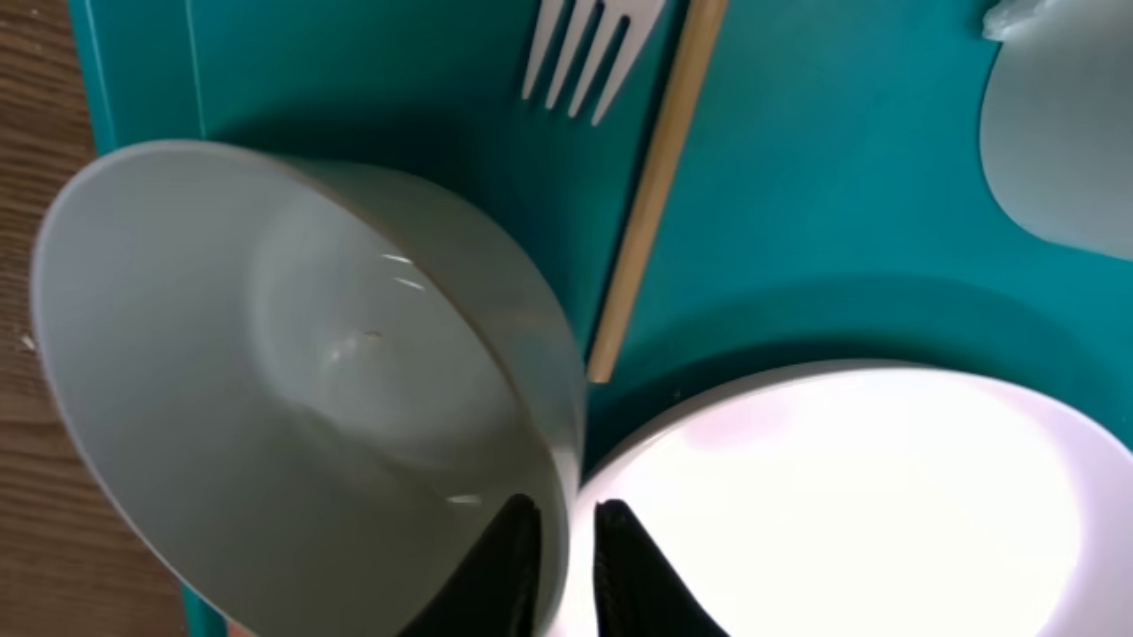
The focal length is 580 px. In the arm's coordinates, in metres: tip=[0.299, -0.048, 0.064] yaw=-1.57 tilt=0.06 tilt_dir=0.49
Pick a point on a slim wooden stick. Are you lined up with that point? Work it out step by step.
Slim wooden stick: at (701, 43)
Spot straight below the gripper: (572, 350)
Gap right in the picture ≈ 0.027 m
Gap up in the picture ≈ 0.075 m
Picture right, in the arm's axes = (cos(yaw), sin(yaw)) = (cos(-1.57), sin(-1.57)) = (0.001, -1.000)
Picture up, in the arm's axes = (-sin(yaw), cos(yaw)) = (1.000, 0.001)
Move = gap right × picture right + gap up × picture up = 0.027 × (0.001, -1.000) + 0.075 × (1.000, 0.001) = (0.075, -0.027) m
Goal = tip + move = (0.299, -0.048) + (0.075, -0.027) = (0.374, -0.075) m
Distance to move = √(0.075² + (-0.027)²) = 0.080 m
Lined up (within 0.02 m)? 0.080 ≥ 0.02, so no
